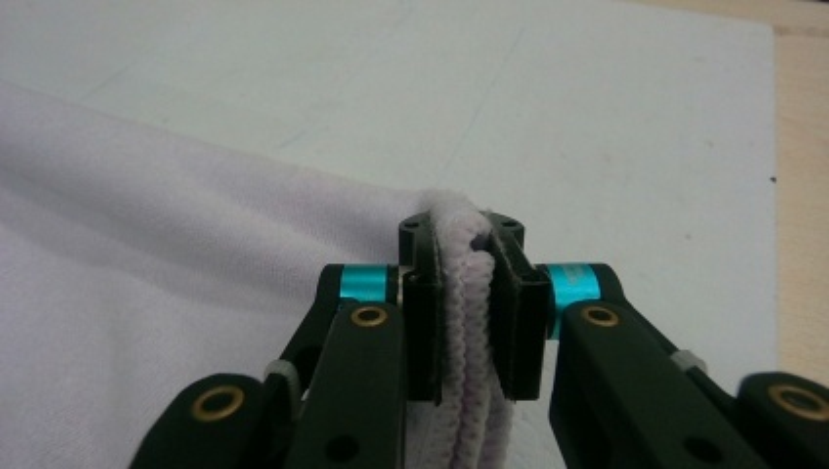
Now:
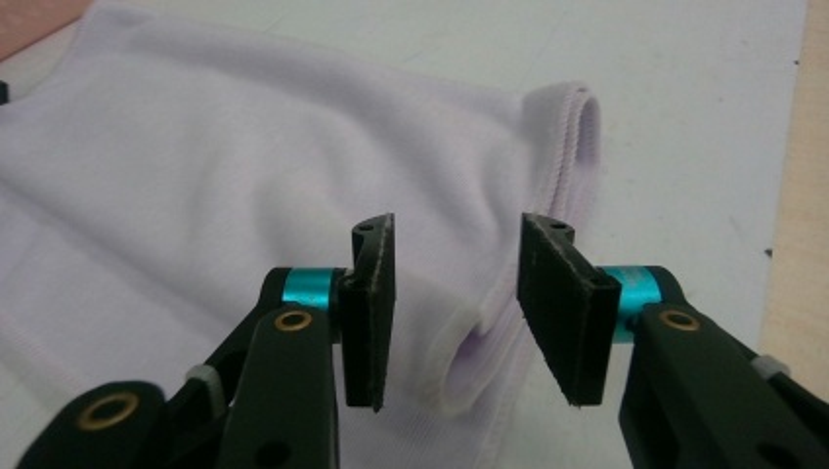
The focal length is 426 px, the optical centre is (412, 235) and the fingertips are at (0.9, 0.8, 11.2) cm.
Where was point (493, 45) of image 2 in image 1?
[399, 128]
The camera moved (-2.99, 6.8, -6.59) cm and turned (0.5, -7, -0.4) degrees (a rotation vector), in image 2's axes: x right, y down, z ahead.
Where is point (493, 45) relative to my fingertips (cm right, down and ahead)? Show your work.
Match in image 1: (399, 128)
Lens distortion: small
Corrected for the turn = (399, 128) rotated by (-0.5, 7, 0.4) degrees = (452, 132)
Shift in y = 132 − 45 = 87 px
Pixels from centre = 132 − 235 = -103 px
Depth = (focal length × move down − pixels from centre × move ahead) / shift = (426 × 6.8 − (-103) × (-6.59)) / 87 = (2896.8 − 678.77) / 87 = 2218.03 / 87 = 25.5 cm
Right of the camera = (x − centre x) × depth / focal length = (493 − 412) × 25.5 / 426 = 4.8 cm
Down from the camera = (y − centre y) × depth / focal length = (45 − 235) × 25.5 / 426 = -11.4 cm
Offset = (right, down, depth) − fingertips = (4.8, -11.4, 25.5) − (0.9, 0.8, 11.2) = (3.9, -12.2, 14.3) cm
Is that point where the fingertips would close? no
